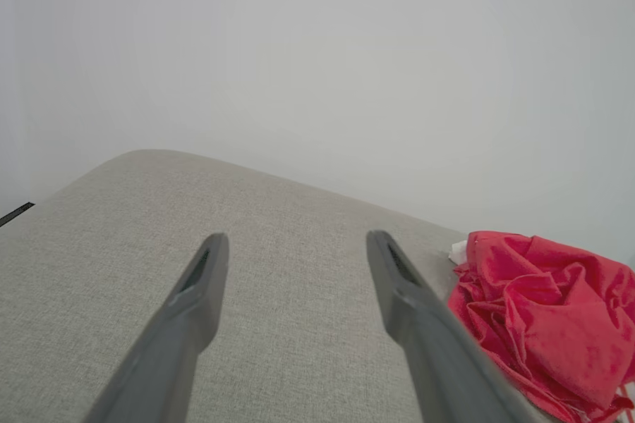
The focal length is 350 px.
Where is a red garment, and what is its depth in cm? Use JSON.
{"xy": [547, 302], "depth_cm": 28.8}
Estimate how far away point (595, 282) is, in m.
0.288
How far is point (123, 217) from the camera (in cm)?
34.5
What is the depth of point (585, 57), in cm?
58.0
